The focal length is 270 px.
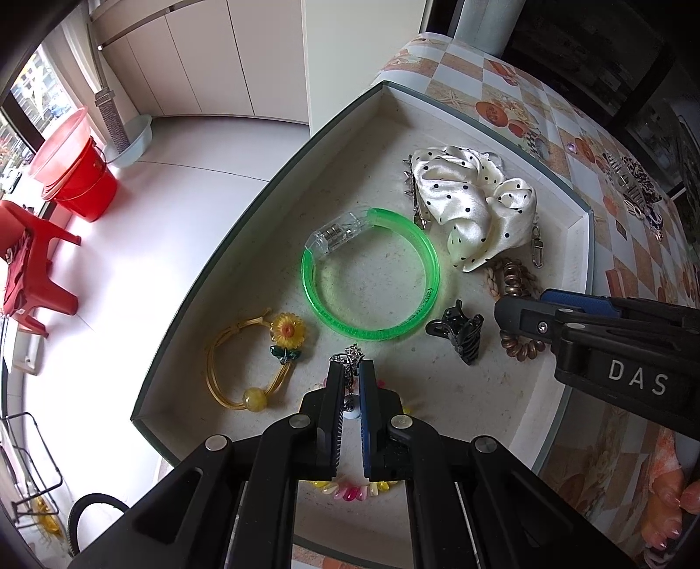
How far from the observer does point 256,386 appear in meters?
0.136

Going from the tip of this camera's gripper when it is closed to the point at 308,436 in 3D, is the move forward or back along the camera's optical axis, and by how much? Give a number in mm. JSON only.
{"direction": "back", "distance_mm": 57}

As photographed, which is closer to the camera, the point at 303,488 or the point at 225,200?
the point at 303,488

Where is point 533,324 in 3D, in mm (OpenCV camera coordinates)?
(85, 12, 107)

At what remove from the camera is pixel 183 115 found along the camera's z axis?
2.824ft

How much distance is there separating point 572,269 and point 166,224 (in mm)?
1089

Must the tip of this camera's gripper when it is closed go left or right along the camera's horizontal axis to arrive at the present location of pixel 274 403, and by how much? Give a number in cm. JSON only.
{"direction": "left", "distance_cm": 4.3}

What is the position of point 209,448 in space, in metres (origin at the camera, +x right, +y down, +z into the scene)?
(-0.041, 0.043, 0.061)

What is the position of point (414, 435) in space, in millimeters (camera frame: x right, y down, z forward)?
(18, 40, 70)

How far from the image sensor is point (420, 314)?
139 mm

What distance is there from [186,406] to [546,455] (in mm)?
212

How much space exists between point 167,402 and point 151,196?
3.612 feet

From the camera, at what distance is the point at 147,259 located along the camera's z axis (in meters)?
0.749

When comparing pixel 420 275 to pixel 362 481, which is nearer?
pixel 362 481

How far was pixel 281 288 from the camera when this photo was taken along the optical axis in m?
0.151

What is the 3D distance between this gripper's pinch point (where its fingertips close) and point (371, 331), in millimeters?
22

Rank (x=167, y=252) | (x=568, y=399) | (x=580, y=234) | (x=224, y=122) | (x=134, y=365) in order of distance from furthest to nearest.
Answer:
(x=224, y=122) > (x=167, y=252) > (x=134, y=365) > (x=580, y=234) > (x=568, y=399)

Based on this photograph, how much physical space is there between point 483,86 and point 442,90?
0.287 feet

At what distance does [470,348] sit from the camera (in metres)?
0.136

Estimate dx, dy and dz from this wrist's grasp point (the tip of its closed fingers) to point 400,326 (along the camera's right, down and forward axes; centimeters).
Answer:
(2.5, -2.1, 0.8)

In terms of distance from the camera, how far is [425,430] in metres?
0.072

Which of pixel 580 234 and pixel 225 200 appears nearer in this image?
pixel 580 234

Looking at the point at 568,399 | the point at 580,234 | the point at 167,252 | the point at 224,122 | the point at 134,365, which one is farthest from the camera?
the point at 224,122

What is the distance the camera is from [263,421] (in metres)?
0.132

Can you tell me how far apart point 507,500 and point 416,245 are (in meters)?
0.139

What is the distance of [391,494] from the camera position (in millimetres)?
126

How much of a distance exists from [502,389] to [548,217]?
15.6 cm
